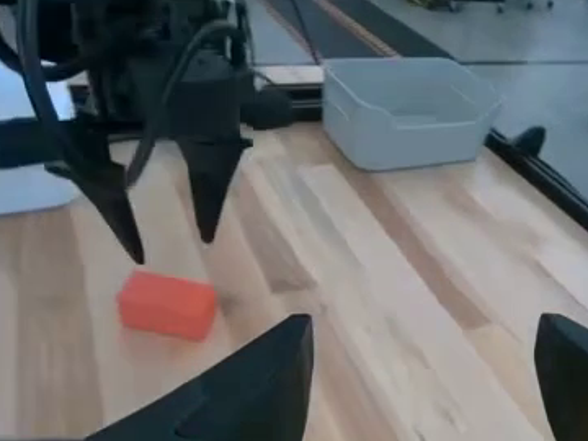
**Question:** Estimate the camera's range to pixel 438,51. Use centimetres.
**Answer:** About 351.5 centimetres from the camera.

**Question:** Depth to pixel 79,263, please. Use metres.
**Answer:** It's 0.454 metres away.

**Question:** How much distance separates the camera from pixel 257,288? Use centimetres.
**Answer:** The camera is 44.3 centimetres from pixel 257,288.

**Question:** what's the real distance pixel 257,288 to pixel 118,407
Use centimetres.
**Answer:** About 13.9 centimetres, straight-line.

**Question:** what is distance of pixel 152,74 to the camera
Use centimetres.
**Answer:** Its depth is about 31.4 centimetres.

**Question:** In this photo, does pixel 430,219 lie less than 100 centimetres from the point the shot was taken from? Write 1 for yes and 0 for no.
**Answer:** 1

